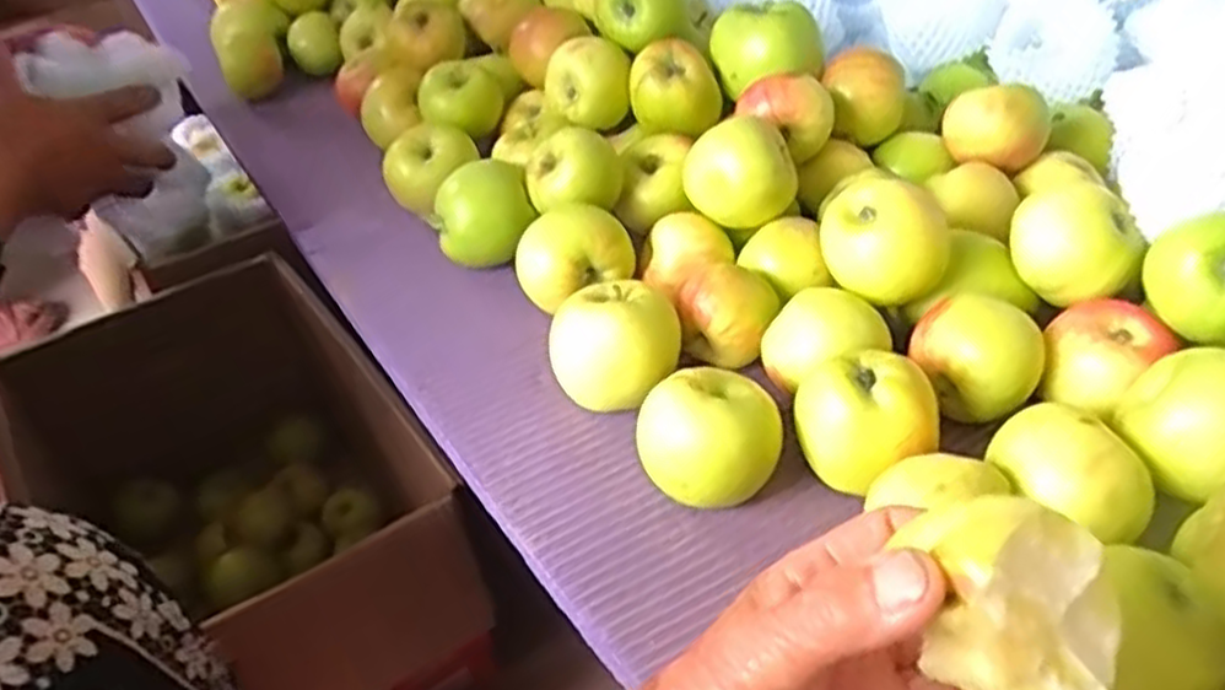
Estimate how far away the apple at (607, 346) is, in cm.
48.0
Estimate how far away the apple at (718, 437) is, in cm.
43.3
